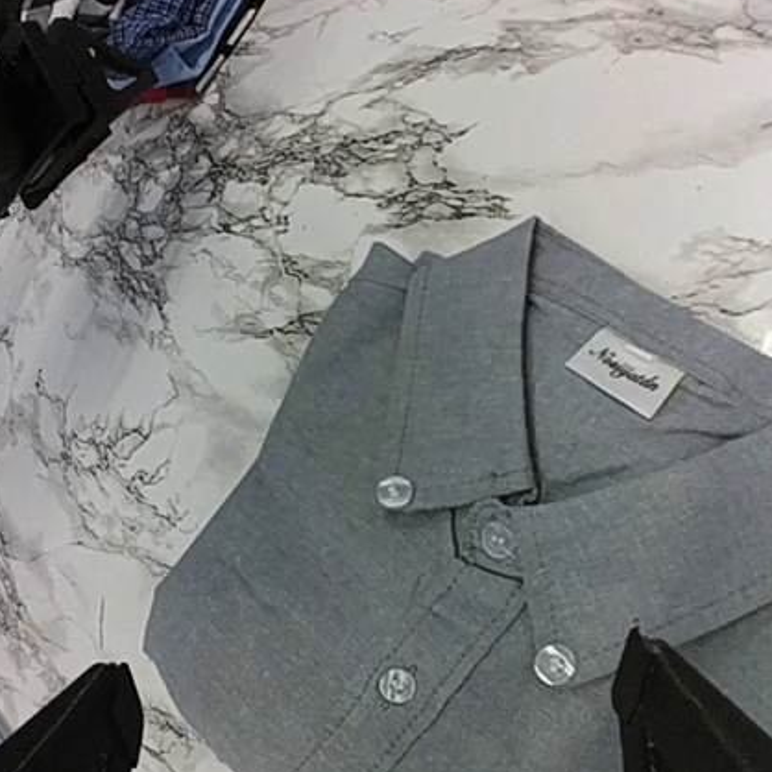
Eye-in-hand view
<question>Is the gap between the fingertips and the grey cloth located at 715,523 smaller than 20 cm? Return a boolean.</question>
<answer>True</answer>
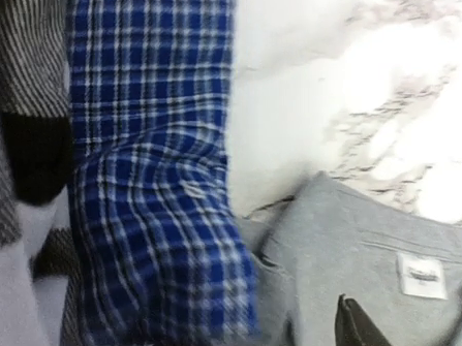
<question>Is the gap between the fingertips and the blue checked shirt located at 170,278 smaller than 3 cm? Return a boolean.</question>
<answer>False</answer>
